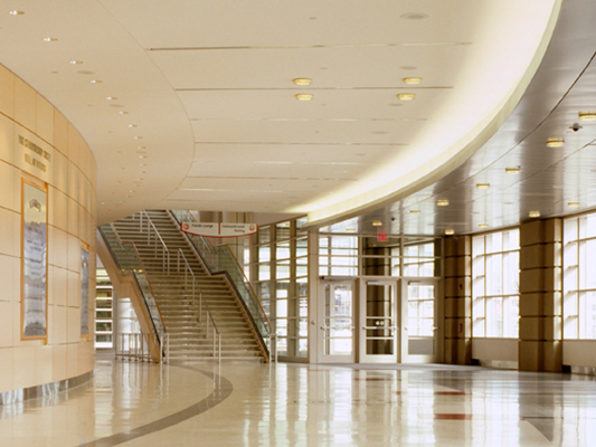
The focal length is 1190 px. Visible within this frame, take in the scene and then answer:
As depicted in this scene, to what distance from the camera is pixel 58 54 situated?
10401mm

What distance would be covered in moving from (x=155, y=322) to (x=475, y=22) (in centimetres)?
1808

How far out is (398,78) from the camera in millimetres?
11508

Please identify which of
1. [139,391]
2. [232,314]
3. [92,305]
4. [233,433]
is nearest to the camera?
[233,433]

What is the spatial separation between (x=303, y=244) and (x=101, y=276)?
10842 mm

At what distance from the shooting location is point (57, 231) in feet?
43.2

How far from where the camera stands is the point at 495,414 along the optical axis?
1098 cm

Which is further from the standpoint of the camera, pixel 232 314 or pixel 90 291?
pixel 232 314

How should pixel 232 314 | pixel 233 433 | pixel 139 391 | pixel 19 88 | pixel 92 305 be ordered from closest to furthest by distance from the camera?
pixel 233 433
pixel 19 88
pixel 139 391
pixel 92 305
pixel 232 314

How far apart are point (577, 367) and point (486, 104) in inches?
391

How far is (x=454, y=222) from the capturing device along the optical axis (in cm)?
2315

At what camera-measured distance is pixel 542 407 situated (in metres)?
12.0

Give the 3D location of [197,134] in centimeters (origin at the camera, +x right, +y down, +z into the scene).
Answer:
(-127, -112, 1490)

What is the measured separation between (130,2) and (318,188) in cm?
1269

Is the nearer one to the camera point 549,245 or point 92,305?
point 92,305

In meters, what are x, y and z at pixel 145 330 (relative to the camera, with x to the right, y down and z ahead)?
(-3.55, 2.49, 27.57)

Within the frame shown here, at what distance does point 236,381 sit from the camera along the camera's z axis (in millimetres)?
16704

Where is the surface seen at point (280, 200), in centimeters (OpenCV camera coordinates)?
(-36, -45, 2316)

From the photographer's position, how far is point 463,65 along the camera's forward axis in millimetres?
10964

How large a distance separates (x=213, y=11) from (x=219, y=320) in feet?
64.2

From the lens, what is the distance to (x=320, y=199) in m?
23.3

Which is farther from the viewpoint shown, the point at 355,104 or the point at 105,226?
the point at 105,226

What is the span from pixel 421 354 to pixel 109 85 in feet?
53.4
